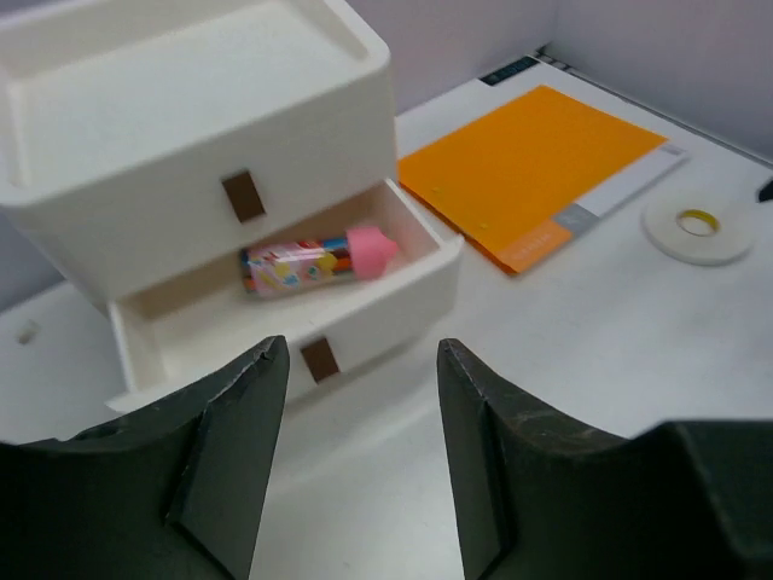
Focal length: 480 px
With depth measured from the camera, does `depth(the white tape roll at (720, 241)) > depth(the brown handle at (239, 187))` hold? yes
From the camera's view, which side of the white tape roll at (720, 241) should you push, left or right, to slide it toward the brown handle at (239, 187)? right
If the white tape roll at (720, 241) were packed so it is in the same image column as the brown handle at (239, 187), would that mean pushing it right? no
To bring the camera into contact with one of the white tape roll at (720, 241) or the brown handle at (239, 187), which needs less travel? the brown handle
